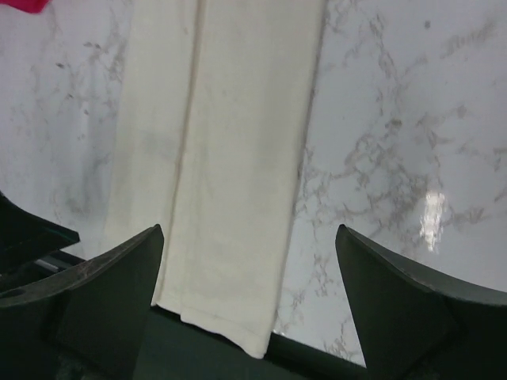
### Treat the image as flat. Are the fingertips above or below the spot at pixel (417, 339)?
above

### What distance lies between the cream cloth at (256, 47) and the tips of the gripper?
236 millimetres

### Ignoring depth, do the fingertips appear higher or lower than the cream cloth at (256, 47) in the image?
lower

